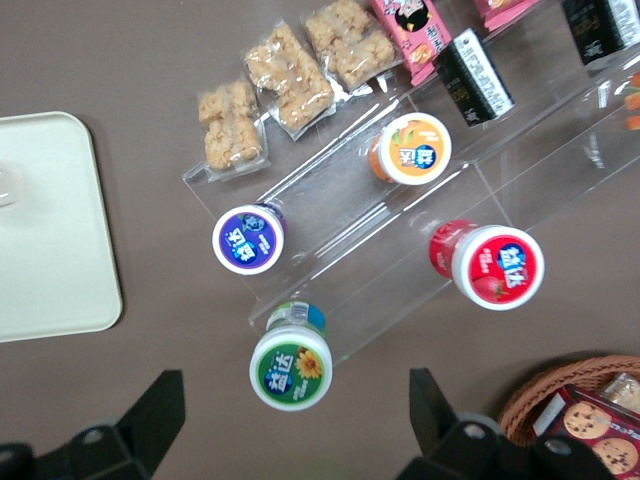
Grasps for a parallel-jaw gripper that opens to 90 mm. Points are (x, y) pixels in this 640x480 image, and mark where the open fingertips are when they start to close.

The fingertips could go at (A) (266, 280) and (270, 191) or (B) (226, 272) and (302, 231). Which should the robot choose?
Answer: B

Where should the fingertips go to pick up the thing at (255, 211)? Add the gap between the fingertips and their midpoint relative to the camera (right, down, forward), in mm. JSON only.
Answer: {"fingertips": [[205, 241], [304, 231]], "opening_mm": 84, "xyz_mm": [-59, -3, 329]}

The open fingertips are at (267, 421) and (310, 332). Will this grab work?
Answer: No

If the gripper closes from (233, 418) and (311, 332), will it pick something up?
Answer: No

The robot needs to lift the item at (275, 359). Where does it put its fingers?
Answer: [[242, 344], [344, 360]]

